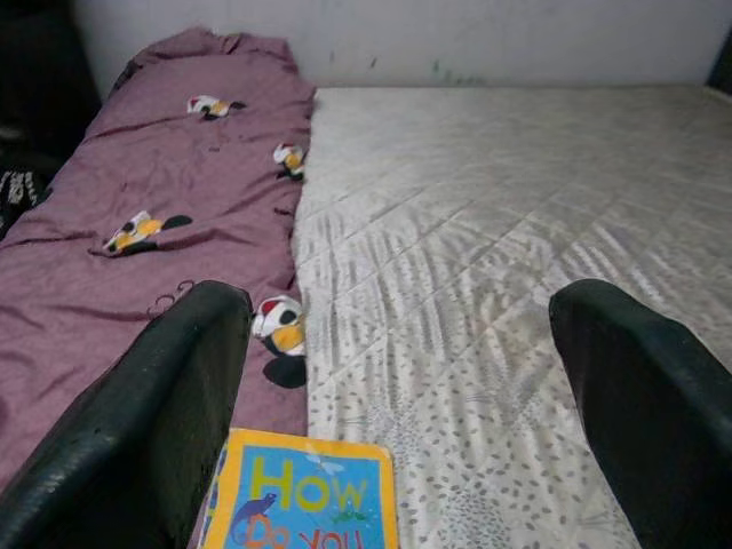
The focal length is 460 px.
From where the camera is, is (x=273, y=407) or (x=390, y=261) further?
(x=390, y=261)

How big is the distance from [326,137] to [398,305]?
0.56 meters

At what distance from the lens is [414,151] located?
3.293 feet

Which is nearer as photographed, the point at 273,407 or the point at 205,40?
the point at 273,407

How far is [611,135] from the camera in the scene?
110.5 centimetres

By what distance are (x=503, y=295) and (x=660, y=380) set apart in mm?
602

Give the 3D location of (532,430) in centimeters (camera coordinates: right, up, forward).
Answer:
(17.5, -16.9, 48.9)

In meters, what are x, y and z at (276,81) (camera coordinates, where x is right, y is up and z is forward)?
(-0.219, 0.459, 1.137)

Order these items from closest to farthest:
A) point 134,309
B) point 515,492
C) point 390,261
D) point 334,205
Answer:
point 515,492, point 134,309, point 390,261, point 334,205

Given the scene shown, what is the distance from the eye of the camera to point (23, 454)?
0.42 meters

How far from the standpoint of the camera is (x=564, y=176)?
930 mm

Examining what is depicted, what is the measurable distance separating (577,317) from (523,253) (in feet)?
2.19

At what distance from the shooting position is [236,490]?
0.40 metres

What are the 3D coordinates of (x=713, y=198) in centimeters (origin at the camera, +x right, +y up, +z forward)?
(65.6, 13.5, 88.1)

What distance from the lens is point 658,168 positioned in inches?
38.16

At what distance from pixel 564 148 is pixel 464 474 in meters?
0.83

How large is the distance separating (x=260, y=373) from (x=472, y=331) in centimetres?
26.9

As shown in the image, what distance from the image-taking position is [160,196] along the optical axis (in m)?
0.79

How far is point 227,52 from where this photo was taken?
3.921 feet

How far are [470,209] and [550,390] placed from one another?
15.11 inches

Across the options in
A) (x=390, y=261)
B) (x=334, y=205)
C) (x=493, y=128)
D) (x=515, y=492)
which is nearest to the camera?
(x=515, y=492)

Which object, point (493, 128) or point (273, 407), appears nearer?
point (273, 407)

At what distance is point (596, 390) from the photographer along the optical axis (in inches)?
3.39
